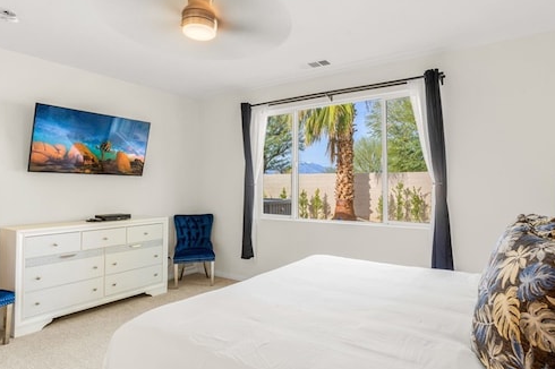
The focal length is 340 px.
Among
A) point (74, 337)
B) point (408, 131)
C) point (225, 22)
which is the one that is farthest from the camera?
point (408, 131)

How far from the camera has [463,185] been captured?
125 inches

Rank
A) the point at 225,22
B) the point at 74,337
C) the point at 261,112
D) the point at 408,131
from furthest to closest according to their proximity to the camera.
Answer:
the point at 261,112, the point at 408,131, the point at 74,337, the point at 225,22

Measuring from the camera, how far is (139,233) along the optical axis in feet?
13.4

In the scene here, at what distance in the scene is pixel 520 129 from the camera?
9.49 ft

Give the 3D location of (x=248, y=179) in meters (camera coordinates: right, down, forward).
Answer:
(-0.38, -0.07, 4.58)

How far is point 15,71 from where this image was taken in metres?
3.55

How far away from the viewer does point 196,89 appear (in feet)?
15.9

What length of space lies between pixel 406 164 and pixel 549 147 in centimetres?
127

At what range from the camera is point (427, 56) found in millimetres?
3342

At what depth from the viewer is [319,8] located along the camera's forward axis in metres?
2.52

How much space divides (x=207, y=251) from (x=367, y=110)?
2.78 meters

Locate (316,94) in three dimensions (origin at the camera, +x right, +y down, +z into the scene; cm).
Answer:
(48, -109, 406)

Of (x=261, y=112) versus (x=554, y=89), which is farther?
(x=261, y=112)

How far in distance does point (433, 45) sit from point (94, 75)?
12.4 ft

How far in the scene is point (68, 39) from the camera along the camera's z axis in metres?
3.18

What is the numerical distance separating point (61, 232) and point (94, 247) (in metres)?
0.36

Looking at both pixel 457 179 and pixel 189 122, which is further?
pixel 189 122

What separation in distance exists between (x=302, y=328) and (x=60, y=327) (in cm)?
290

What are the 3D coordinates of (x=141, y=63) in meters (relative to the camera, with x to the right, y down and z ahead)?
(-1.49, -1.32, 3.80)

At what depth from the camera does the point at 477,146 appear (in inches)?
122

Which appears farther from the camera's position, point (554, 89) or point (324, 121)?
point (324, 121)

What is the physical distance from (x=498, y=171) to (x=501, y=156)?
0.45 feet
